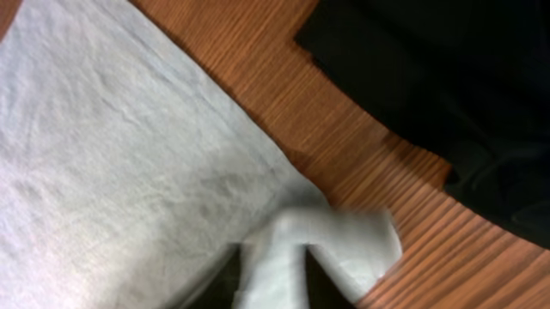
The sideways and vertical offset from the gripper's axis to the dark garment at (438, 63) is 10 centimeters right and 5 centimeters up.
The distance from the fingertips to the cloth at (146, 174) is 16 centimeters.
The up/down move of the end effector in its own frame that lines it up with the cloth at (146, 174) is 4 centimeters down.
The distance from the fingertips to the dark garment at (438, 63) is 16 centimeters.
